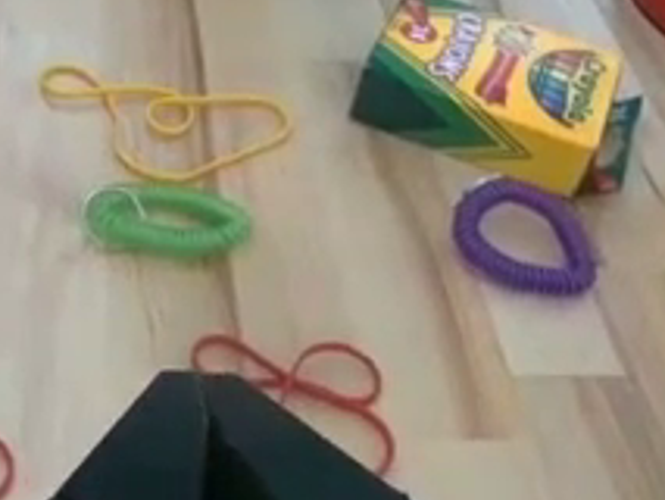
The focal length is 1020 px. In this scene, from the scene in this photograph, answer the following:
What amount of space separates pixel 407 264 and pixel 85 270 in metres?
0.12

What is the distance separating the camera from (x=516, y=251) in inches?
16.27

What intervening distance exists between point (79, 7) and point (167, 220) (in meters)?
0.14

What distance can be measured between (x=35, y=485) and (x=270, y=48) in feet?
0.82

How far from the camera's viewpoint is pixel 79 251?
36.4cm

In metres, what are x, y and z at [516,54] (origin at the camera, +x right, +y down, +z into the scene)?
(0.075, -0.083, 0.454)

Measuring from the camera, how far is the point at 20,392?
1.042ft

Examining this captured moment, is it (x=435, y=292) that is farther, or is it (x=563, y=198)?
(x=563, y=198)

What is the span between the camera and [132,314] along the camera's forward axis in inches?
13.79

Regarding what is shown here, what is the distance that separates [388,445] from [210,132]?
0.518ft

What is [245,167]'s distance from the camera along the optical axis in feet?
1.36

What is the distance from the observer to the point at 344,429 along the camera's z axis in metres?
0.34

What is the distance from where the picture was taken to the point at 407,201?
0.42 metres

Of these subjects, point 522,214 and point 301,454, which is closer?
point 301,454

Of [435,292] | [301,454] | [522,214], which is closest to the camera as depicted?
[301,454]

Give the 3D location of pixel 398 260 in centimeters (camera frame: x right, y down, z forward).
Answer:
(2.3, 0.4, 39.7)

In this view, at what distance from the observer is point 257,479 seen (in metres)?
0.08

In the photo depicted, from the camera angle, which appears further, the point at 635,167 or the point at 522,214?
the point at 635,167

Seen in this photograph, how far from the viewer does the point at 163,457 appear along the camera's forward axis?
3.20 inches

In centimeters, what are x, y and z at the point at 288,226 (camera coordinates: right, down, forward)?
(-1.8, -0.9, 39.6)

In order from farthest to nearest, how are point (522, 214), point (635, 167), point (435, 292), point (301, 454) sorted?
point (635, 167), point (522, 214), point (435, 292), point (301, 454)

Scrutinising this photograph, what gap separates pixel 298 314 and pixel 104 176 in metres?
0.10

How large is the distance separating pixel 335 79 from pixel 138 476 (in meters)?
0.40
